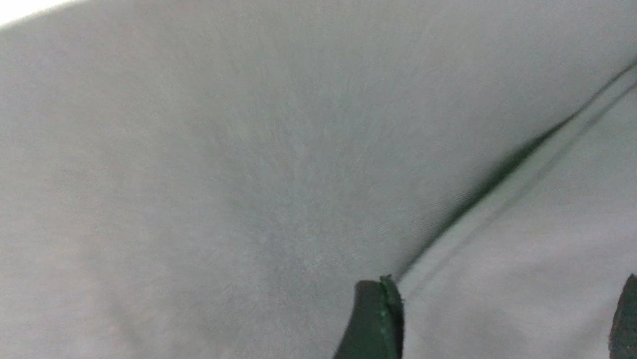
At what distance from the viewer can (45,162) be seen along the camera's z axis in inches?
7.76

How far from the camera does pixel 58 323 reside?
0.199 meters

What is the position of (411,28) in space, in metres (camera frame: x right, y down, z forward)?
(0.039, -0.063, 0.212)

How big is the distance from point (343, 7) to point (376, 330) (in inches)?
6.08

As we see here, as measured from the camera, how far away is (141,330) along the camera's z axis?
202mm

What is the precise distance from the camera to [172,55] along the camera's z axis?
202 mm

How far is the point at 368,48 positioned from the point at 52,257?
0.151 m

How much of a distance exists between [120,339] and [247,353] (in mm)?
51

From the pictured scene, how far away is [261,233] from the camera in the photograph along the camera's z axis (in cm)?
20.7

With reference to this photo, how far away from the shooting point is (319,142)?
0.208 metres

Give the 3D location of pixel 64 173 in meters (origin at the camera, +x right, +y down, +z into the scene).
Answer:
(-0.099, -0.002, 0.198)

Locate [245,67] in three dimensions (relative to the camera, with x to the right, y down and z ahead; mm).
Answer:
(-30, -45, 205)

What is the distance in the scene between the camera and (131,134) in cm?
20.1

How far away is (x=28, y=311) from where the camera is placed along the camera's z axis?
19.7 cm

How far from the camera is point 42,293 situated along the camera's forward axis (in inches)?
7.79

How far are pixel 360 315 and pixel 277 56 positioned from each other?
0.137 meters

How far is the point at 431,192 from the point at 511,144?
0.135ft

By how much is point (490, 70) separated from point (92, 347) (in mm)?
199
